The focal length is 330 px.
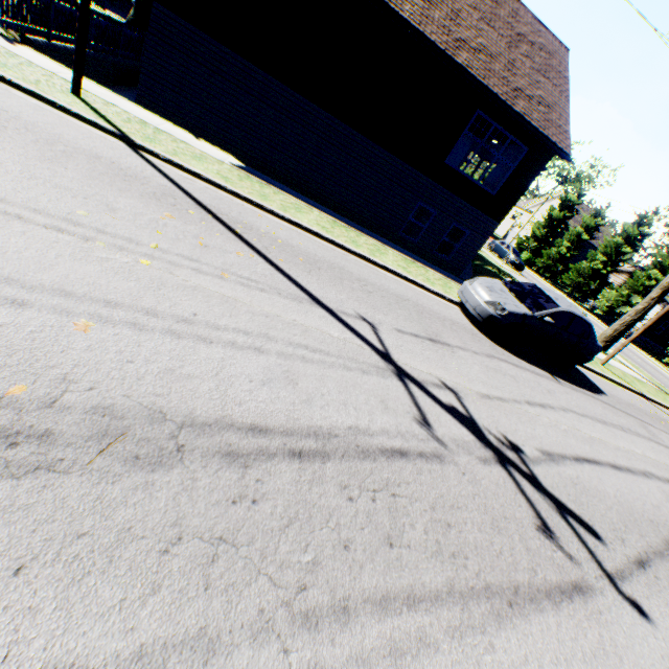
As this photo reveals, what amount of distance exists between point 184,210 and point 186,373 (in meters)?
3.87

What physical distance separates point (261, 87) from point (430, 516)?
13976mm

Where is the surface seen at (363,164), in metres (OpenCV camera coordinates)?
(1.16, -6.88, 13.55)

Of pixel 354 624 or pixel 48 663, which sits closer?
pixel 48 663

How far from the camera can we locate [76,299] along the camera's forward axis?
3039mm

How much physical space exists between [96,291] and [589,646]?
5.50m

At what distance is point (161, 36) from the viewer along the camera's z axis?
424 inches

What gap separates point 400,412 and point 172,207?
4894mm

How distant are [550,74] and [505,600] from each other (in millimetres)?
19937

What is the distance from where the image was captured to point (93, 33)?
40.4ft

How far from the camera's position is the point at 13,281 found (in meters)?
2.85

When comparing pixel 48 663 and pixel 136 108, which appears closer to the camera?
pixel 48 663

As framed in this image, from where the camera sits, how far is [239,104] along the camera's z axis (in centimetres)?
1199

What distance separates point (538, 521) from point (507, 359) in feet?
16.7

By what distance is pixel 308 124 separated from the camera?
12.6m

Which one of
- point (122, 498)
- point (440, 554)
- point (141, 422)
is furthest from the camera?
point (440, 554)

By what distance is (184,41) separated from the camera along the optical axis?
35.8 ft

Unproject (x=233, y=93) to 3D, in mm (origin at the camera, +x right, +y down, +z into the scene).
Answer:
(-3560, -8503, 11805)

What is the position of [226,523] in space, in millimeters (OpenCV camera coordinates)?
(-712, 1242, 2201)

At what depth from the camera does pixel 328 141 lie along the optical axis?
12953 millimetres

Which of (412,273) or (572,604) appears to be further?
(412,273)

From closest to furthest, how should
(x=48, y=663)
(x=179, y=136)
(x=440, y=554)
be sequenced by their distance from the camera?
(x=48, y=663), (x=440, y=554), (x=179, y=136)

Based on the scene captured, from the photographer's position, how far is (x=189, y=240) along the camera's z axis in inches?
195
